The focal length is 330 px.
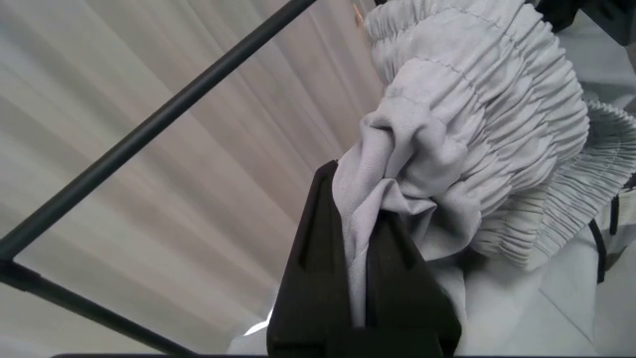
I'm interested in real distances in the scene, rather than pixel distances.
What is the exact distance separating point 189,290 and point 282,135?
687 millimetres

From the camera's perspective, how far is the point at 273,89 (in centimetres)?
119.3

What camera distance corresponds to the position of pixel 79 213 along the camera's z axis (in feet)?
3.028

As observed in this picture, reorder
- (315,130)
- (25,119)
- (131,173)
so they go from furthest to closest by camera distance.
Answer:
(315,130) > (131,173) > (25,119)

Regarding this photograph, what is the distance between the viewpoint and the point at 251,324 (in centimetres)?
143.6

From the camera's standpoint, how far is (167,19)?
926 millimetres

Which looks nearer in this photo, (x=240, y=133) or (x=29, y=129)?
(x=29, y=129)

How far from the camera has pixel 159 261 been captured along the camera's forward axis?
1108 millimetres

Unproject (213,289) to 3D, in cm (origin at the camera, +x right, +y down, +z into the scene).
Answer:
(-40.0, 43.4, 126.8)

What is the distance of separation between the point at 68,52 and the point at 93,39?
0.229 feet

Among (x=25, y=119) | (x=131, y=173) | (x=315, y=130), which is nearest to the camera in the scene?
(x=25, y=119)

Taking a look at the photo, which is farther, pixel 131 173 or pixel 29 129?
pixel 131 173

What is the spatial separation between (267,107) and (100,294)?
0.832 m

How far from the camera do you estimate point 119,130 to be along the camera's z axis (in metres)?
0.926

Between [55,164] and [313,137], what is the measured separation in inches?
33.94

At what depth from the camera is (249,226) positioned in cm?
128.3

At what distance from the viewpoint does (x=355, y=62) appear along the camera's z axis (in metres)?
1.395

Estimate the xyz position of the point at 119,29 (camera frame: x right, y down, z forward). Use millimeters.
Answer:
(-528, -408, 865)

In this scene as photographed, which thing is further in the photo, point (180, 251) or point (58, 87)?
point (180, 251)

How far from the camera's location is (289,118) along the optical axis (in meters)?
1.264

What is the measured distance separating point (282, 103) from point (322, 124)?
21.3 centimetres

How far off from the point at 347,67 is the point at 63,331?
1.371 meters

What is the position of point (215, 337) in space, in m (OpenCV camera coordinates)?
(-0.414, 0.657, 1.335)
